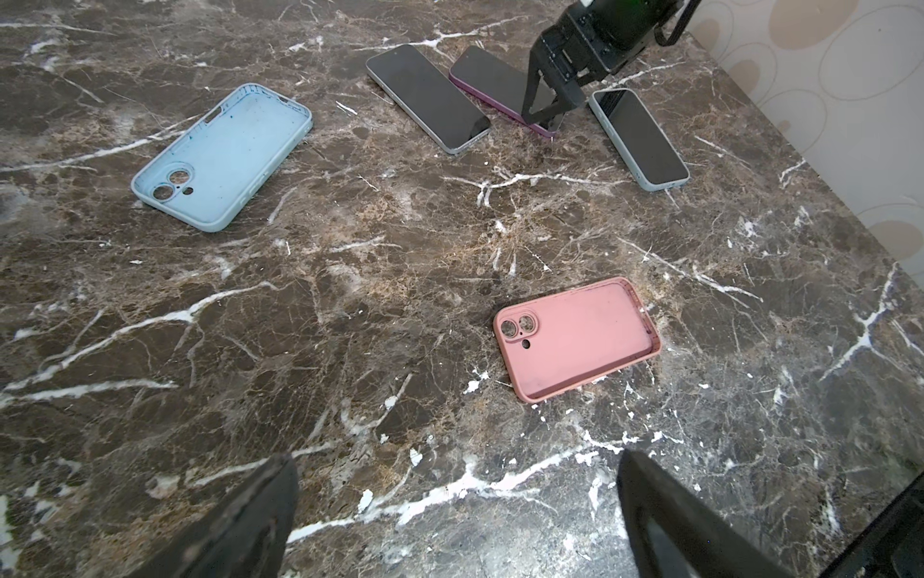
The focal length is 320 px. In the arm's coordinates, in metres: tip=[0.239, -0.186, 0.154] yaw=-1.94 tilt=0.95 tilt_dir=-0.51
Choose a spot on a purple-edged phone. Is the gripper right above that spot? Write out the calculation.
Purple-edged phone: pixel (492, 82)
Where the gripper would land: (413, 471)
Gap right in the picture: about 0.074 m
Gap up in the picture: about 0.392 m
Picture right, in the arm's axes = (cos(yaw), sin(yaw)) = (cos(-1.94), sin(-1.94)) = (-0.361, -0.933)
Picture up, in the arm's axes = (-sin(yaw), cos(yaw)) = (0.933, -0.361)
Move = gap right * picture right + gap up * picture up = 0.074 * (-0.361, -0.933) + 0.392 * (0.933, -0.361) = (0.339, -0.211) m
Goal = tip + move = (0.239, -0.186) + (0.339, -0.211) = (0.578, -0.397) m
Distance to move = sqrt(0.339^2 + (-0.211)^2) = 0.399 m
Lined up (within 0.02 m)? 0.399 >= 0.02, so no
